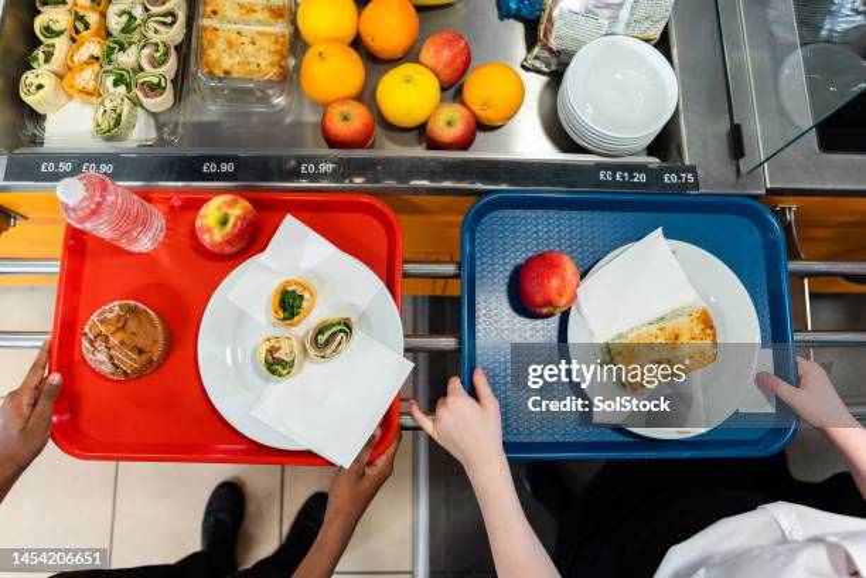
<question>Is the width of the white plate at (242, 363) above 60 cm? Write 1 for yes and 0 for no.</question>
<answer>0</answer>
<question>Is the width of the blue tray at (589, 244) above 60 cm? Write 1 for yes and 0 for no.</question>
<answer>0</answer>
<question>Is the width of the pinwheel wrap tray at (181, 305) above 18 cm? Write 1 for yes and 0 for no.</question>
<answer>1</answer>
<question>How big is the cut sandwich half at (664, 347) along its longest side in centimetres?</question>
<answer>Estimated 13.6 cm.</answer>
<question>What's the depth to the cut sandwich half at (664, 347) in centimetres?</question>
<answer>Depth: 90.5 cm.</answer>
